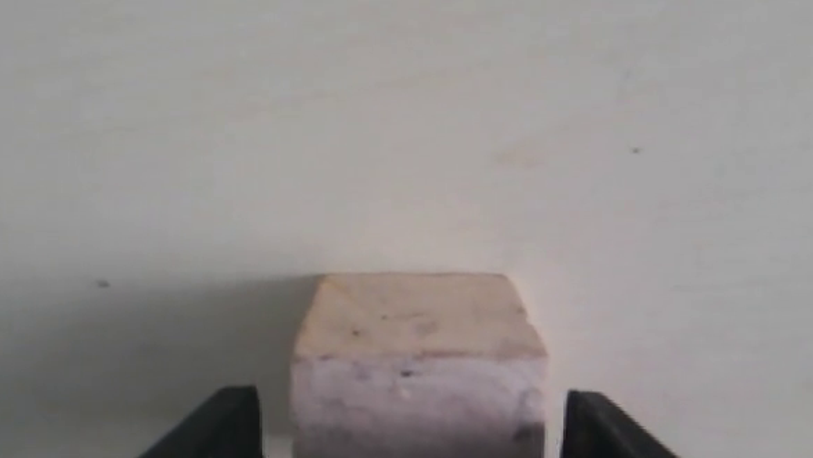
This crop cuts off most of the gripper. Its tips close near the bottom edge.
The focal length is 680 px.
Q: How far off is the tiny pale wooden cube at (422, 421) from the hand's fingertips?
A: 0.7 in
